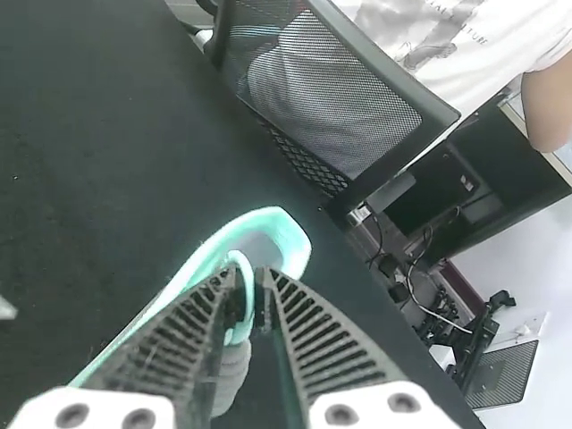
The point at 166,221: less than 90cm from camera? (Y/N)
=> Y
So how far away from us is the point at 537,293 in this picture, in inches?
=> ~56.9in
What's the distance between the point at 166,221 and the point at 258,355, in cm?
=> ~16.4cm
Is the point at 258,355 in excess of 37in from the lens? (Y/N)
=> N
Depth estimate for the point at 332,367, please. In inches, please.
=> ~3.5in
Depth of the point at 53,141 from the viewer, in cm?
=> ~40.6cm
